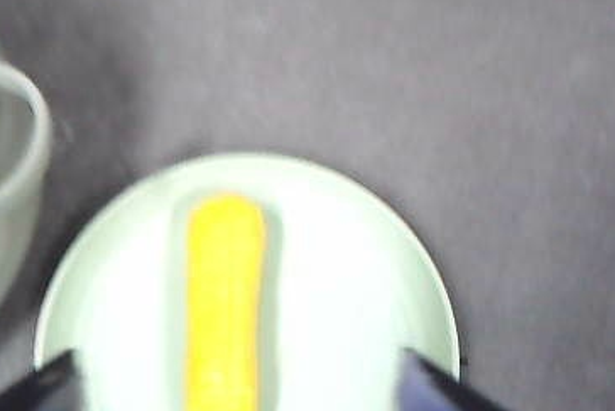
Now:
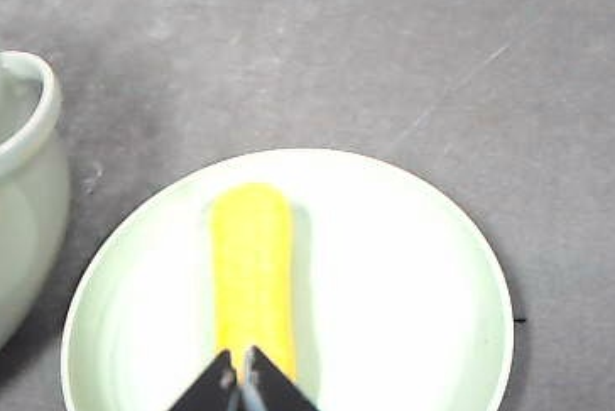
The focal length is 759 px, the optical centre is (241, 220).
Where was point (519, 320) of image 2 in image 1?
[463, 362]
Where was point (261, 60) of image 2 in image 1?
[245, 21]
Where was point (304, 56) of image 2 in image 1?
[291, 25]
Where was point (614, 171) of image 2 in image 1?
[571, 214]
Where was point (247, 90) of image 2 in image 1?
[228, 58]
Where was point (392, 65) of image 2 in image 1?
[379, 53]
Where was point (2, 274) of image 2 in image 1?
out of view
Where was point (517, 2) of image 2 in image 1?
out of view
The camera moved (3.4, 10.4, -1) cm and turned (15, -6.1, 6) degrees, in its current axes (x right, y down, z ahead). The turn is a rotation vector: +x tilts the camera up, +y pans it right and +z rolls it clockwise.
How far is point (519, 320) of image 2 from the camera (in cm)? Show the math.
Same point in image 1: (463, 362)
Lens distortion: small
With the camera's turn undone = (463, 362) rotated by (-15, 6.1, -6) degrees = (605, 561)
Parallax in y = 561 - 320 = 241 px
Pixels from centre = 561 - 220 = 341 px
Depth = (focal length × move down - pixels from centre × move ahead) / parallax = (759 × 10.4 - 341 × (-1)) / 241 = (7893.6 - (-341)) / 241 = 8234.6 / 241 = 34.2 cm
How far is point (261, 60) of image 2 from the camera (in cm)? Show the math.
Same point in image 1: (245, 21)
Lens distortion: small
With the camera's turn undone = (245, 21) rotated by (-15, 6.1, -6) degrees = (315, 220)
Parallax in y = 220 - 60 = 160 px
Pixels from centre = 220 - 220 = 0 px
Depth = (focal length × move down - pixels from centre × move ahead) / parallax = (759 × 10.4 - 0 × (-1)) / 160 = (7893.6 - 0) / 160 = 7893.6 / 160 = 49.3 cm
